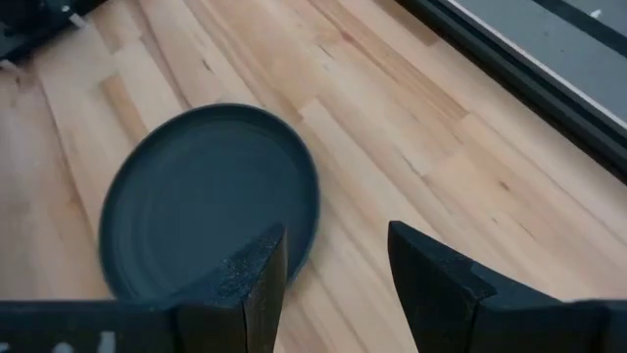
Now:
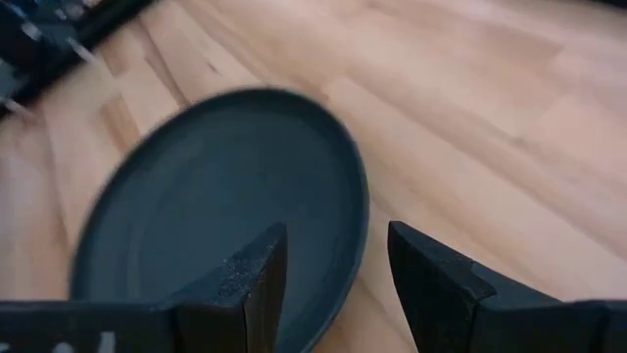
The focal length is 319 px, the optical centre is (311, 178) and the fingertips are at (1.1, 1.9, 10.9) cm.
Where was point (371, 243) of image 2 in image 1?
[320, 233]
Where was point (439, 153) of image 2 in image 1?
[374, 179]
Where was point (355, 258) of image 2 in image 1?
[308, 243]
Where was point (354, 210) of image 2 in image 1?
[310, 212]
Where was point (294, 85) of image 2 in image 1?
[275, 100]
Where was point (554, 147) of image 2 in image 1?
[444, 188]
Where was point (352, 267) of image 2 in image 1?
[305, 249]
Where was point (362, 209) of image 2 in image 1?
[316, 211]
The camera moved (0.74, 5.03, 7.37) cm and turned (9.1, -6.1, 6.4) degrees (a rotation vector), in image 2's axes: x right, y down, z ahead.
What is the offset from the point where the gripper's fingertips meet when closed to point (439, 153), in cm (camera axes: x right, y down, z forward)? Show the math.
Same point in image 1: (374, 179)
Lens distortion: small
With the camera's turn undone = (374, 179) rotated by (-9.1, 6.1, -6.4) degrees = (414, 221)
Parallax in y = 221 - 153 = 68 px
Pixels from centre = 221 - 178 = 43 px
Depth = (focal length * move down - pixels from centre * move ahead) / parallax = (319 * 5.03 - 43 * 7.37) / 68 = (1604.57 - 316.91) / 68 = 1287.66 / 68 = 18.9 cm
Right of the camera = (x - centre x) * depth / focal length = (439 - 311) * 18.9 / 319 = 7.6 cm
Down from the camera = (y - centre y) * depth / focal length = (153 - 178) * 18.9 / 319 = -1.5 cm
Offset = (right, down, depth) - fingertips = (7.6, -1.5, 18.9) - (1.1, 1.9, 10.9) = (6.5, -3.4, 8.0) cm
Is that point where the fingertips would close? no
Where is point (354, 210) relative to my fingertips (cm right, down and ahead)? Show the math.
Same point in image 1: (310, 212)
Lens distortion: small
With the camera's turn undone = (310, 212) rotated by (-9.1, 6.1, -6.4) degrees = (351, 263)
Parallax in y = 263 - 210 = 53 px
Pixels from centre = 263 - 178 = 85 px
Depth = (focal length * move down - pixels from centre * move ahead) / parallax = (319 * 5.03 - 85 * 7.37) / 53 = (1604.57 - 626.45) / 53 = 978.12 / 53 = 18.5 cm
Right of the camera = (x - centre x) * depth / focal length = (354 - 311) * 18.5 / 319 = 2.5 cm
Down from the camera = (y - centre y) * depth / focal length = (210 - 178) * 18.5 / 319 = 1.9 cm
Offset = (right, down, depth) - fingertips = (2.5, 1.9, 18.5) - (1.1, 1.9, 10.9) = (1.4, 0.0, 7.6) cm
Is that point where the fingertips would close? no
